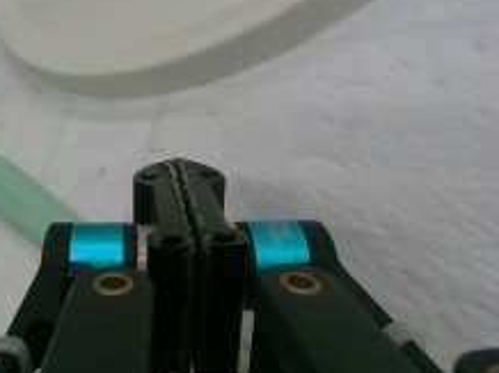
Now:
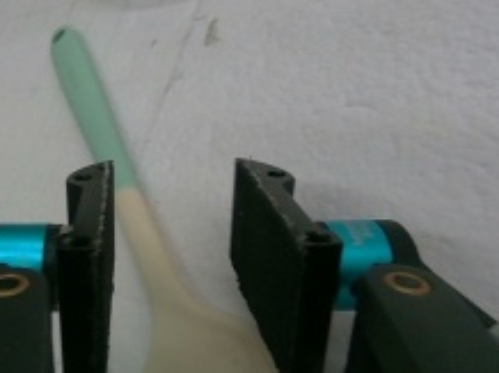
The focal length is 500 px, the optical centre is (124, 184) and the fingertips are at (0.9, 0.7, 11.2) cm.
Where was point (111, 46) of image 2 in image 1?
[50, 164]
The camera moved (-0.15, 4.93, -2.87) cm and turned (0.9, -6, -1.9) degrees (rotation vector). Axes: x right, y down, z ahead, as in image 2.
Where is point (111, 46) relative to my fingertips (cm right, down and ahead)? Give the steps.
In image 1: (50, 164)
Lens distortion: small
Without the rotation = (50, 164) rotated by (-0.9, 6, 1.9) degrees = (103, 170)
Shift in y = 170 - 46 = 124 px
Pixels from centre = 170 - 184 = -14 px
Depth = (focal length × move down - pixels from centre × move ahead) / shift = (500 × 4.93 - (-14) × (-2.87)) / 124 = (2465 - 40.18) / 124 = 2424.82 / 124 = 19.6 cm
Right of the camera = (x - centre x) × depth / focal length = (111 - 124) × 19.6 / 500 = -0.5 cm
Down from the camera = (y - centre y) × depth / focal length = (46 - 184) × 19.6 / 500 = -5.4 cm
From the fingertips = (right, down, depth) - fingertips = (-0.5, -5.4, 19.6) - (0.9, 0.7, 11.2) = (-1.4, -6.1, 8.4) cm
Between the fingers? no
